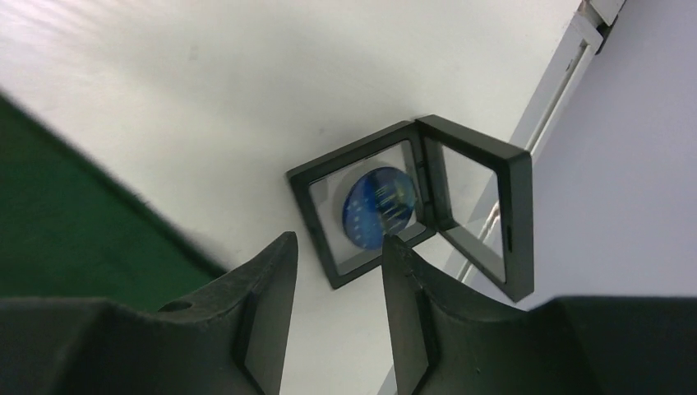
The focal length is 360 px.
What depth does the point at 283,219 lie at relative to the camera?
17.1 centimetres

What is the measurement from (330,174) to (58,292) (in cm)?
11.9

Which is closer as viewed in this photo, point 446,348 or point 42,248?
point 446,348

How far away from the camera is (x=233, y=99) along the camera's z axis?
143 millimetres

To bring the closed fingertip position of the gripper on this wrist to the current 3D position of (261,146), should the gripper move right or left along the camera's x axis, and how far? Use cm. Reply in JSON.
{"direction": "left", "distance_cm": 3.3}

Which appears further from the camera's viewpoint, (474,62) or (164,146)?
(474,62)

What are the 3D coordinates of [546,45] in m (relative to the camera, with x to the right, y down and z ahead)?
(0.116, -0.087, 0.204)

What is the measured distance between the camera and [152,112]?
0.133 metres

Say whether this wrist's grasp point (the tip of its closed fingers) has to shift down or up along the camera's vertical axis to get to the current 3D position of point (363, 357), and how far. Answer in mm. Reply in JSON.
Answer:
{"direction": "down", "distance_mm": 86}

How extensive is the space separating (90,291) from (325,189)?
0.106 meters

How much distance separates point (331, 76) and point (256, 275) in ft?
0.322

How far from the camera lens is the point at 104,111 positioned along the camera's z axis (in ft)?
0.414

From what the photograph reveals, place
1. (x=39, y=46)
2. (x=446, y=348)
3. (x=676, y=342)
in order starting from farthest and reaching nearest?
(x=39, y=46) > (x=446, y=348) > (x=676, y=342)

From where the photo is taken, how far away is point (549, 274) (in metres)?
0.243

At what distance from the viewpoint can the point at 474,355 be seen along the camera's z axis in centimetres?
4.9

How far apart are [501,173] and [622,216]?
142 mm

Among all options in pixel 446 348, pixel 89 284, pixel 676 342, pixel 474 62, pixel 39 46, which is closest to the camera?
pixel 676 342

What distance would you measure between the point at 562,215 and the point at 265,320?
23.2cm

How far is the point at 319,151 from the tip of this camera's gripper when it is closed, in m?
0.044

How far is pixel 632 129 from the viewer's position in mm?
223

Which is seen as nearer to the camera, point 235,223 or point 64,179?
point 64,179

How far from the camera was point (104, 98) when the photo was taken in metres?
0.125

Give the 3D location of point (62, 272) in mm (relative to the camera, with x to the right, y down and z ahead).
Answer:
(-108, 29, 134)

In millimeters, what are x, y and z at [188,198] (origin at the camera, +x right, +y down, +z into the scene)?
(-66, 1, 150)

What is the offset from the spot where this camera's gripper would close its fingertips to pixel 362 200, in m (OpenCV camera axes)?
(0.012, -0.017, 0.030)

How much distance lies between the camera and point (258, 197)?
0.533 feet
